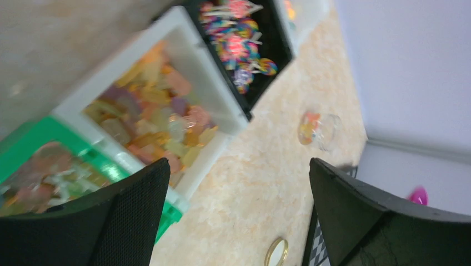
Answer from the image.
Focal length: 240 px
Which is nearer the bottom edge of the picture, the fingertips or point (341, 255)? point (341, 255)
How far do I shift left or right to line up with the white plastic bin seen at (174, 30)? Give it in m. 0.055 left
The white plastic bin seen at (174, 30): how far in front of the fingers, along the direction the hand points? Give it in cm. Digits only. 11.2
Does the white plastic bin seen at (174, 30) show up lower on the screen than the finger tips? no
